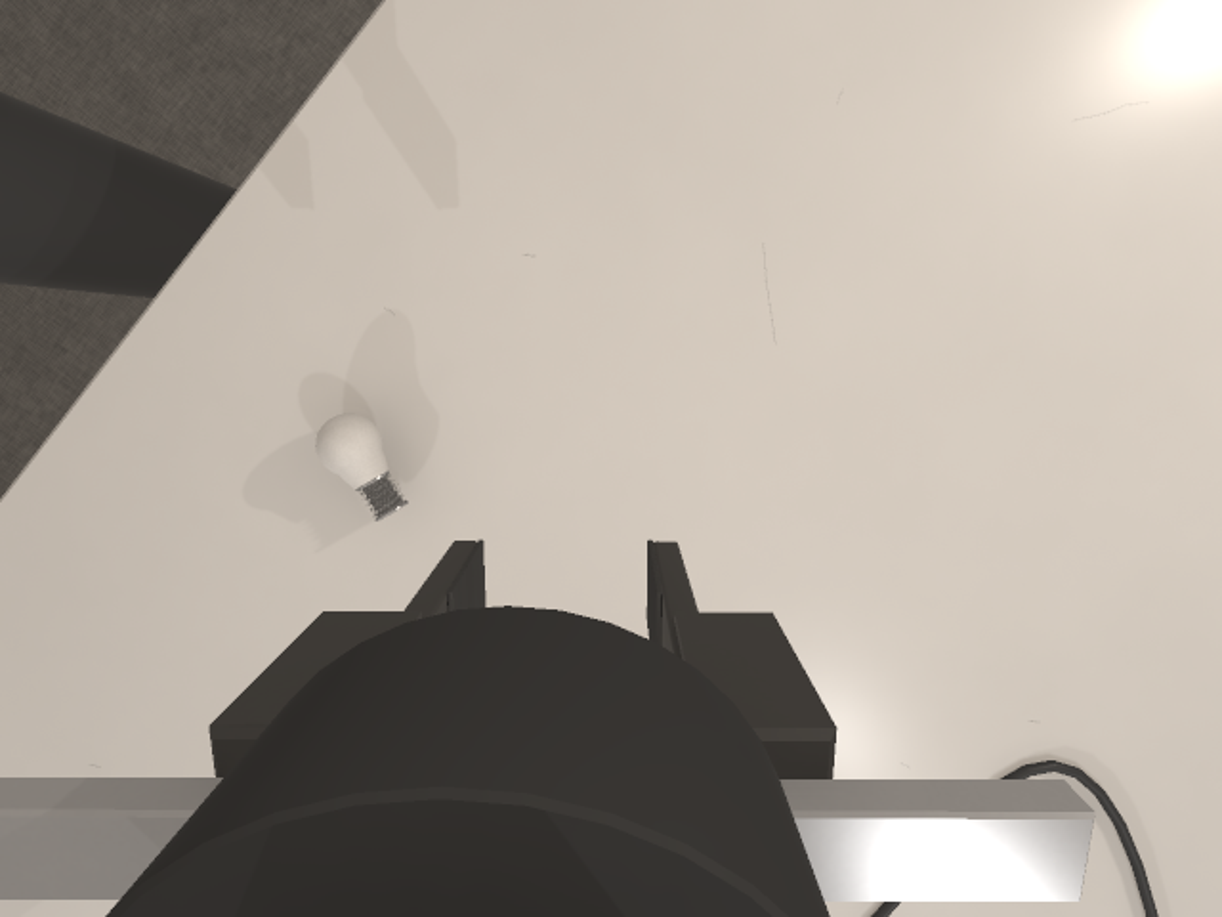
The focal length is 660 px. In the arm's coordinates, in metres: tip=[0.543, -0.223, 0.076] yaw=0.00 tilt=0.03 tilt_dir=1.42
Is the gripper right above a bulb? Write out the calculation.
Bulb: pixel (359, 461)
Where the gripper would land: (584, 480)
Offset right in the image ≈ -0.078 m
Offset up in the image ≈ 0.011 m
Image right, in the arm's axes = (cos(yaw), sin(yaw)) = (cos(0.00), sin(0.00)) = (1.000, 0.000)
Image up, in the arm's axes = (-sin(yaw), cos(yaw)) = (0.000, 1.000)
Move = offset right × image right + offset up × image up = -0.078 × (1.000, 0.000) + 0.011 × (0.000, 1.000) = (-0.078, 0.011) m
Target = tip + move = (0.543, -0.223) + (-0.078, 0.011) = (0.465, -0.212) m
Distance to move = √((-0.078)² + 0.011²) = 0.079 m
Lined up (within 0.02 m)? 0.079 ≥ 0.02, so no
